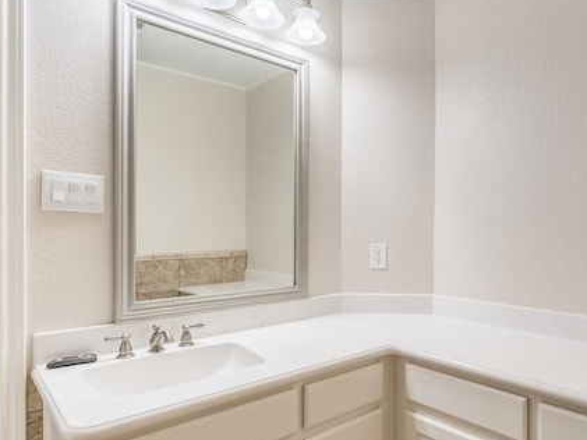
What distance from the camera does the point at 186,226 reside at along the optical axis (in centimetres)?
155

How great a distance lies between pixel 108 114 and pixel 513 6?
1.55m

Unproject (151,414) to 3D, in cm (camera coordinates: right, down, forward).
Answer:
(-30, 42, 89)

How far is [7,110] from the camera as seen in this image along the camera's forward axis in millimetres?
1230

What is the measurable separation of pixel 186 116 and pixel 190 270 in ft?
1.84

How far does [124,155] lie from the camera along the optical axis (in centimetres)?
139

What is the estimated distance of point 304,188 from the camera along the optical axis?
1795mm

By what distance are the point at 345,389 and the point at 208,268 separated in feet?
2.27

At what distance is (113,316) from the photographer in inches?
53.1

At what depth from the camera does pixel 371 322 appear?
1.67 m

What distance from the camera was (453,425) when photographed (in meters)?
1.15

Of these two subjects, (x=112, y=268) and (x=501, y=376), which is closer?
(x=501, y=376)

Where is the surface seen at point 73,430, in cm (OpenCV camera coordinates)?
(-42, 41, 82)

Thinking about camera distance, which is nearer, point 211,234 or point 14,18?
point 14,18

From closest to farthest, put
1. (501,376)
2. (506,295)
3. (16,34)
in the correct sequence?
(501,376) < (16,34) < (506,295)

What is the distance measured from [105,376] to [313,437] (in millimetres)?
619

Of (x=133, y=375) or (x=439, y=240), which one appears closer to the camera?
(x=133, y=375)

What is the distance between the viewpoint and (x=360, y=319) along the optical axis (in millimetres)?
1718

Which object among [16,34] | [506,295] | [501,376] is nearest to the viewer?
[501,376]

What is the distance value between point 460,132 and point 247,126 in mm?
912

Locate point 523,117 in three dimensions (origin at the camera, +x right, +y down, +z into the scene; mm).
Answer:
(896, -397, 1509)

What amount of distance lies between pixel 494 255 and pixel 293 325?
87 cm

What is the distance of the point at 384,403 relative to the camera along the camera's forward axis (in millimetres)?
1310
